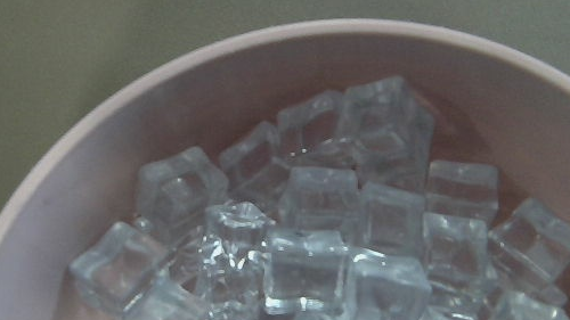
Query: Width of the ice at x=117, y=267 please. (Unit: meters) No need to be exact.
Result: Approximately 0.03 metres
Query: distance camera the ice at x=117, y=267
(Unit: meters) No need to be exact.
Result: Approximately 0.17 metres
